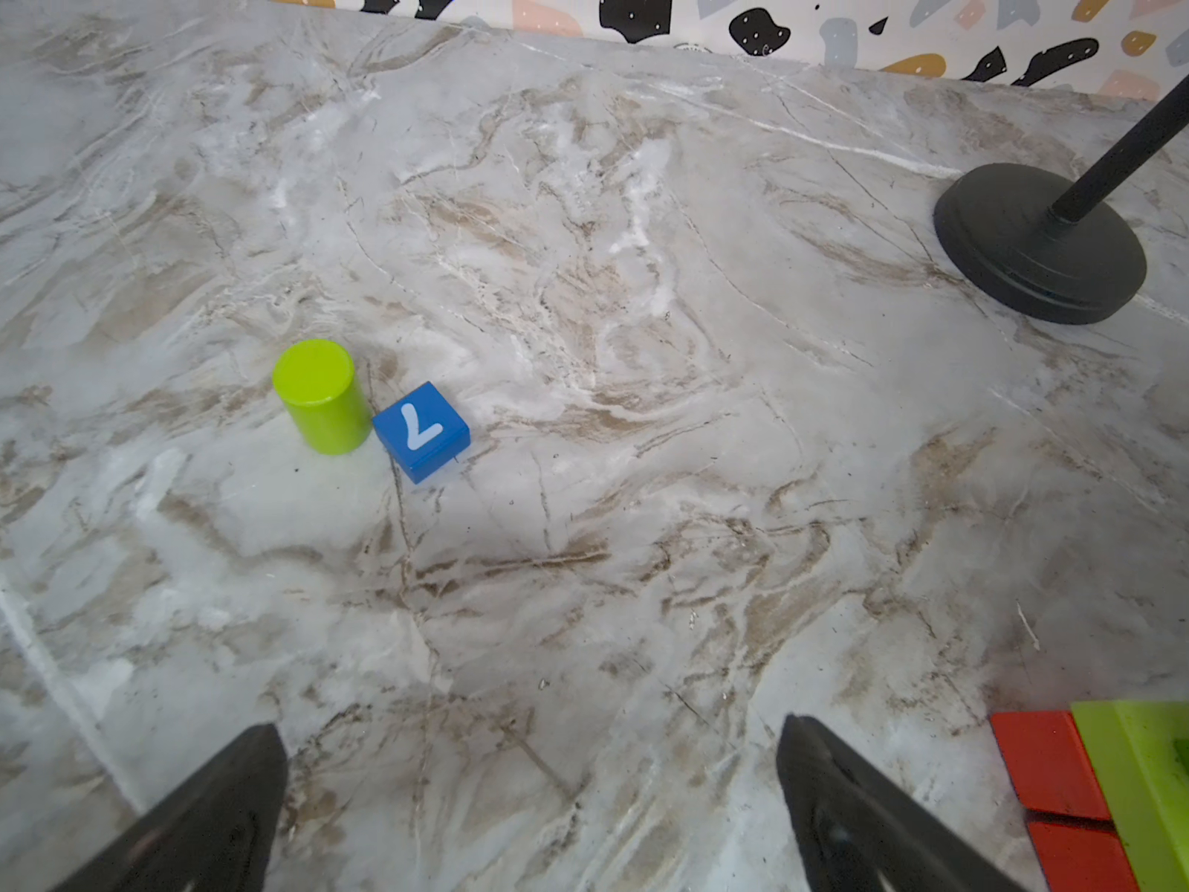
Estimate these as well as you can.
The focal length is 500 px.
**Question:** I'm curious, is the dark blue block near (422, 429) wider than 1.3cm?
**Answer:** Yes

**Question:** With the gripper fingers opening to 1cm, is the lime green cylinder narrow enough to fit between them?
**Answer:** No

**Question:** If we moved the lime green cylinder instead of the camera, which way sideways would it need to go to be horizontally centred in the photo?
**Answer:** Right

**Question:** Work out the camera-relative left/right, up/down and forward/back move that takes the lime green cylinder near (313, 376) to the spot where the dark blue block near (422, 429) is.
**Answer:** 3.7cm right / 1.7cm down / 2.0cm forward

